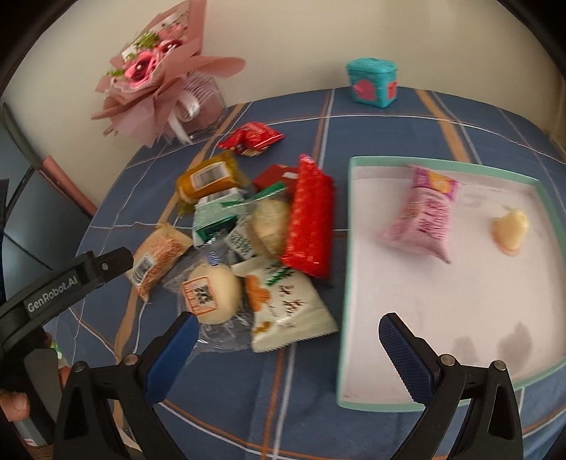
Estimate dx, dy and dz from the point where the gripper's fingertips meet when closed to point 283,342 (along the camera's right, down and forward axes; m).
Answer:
(-0.004, 0.030, 0.016)

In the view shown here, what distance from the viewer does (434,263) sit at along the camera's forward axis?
16.4 centimetres

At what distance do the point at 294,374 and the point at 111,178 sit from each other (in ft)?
3.808

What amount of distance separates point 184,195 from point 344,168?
213 millimetres

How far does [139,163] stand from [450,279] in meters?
0.724

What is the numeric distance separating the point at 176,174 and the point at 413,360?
0.435 metres

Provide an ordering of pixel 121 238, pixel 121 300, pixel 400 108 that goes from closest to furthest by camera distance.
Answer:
pixel 121 300
pixel 400 108
pixel 121 238

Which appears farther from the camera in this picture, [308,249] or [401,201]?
[401,201]

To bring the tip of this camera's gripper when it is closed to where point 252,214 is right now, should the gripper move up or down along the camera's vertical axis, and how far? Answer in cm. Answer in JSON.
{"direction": "up", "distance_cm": 6.4}

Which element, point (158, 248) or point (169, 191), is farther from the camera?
point (169, 191)

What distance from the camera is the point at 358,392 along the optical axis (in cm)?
13.5

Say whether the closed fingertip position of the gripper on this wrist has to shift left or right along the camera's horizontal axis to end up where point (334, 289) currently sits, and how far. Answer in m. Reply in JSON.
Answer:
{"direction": "right", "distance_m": 0.040}

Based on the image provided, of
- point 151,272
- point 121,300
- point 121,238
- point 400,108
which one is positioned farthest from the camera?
point 121,238

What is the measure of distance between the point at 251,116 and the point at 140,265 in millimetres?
363

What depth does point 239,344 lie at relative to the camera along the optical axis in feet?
0.542

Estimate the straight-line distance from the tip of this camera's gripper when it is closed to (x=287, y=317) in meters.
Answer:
0.032

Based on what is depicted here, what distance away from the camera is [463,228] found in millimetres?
168

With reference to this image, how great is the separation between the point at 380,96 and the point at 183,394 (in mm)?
507

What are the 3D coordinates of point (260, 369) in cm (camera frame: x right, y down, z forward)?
(-2.3, 10.3, 16.5)

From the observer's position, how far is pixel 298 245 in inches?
6.40

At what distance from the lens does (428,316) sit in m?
0.146

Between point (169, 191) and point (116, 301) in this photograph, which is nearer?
point (116, 301)

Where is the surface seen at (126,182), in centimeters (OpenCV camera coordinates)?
(-44.2, -18.3, 45.9)

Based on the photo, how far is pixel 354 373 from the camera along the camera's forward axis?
5.63 inches

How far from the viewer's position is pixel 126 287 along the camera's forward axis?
257 millimetres

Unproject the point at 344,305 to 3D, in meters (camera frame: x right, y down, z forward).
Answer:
(0.048, 0.047, 0.174)

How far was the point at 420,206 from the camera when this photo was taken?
0.155 m
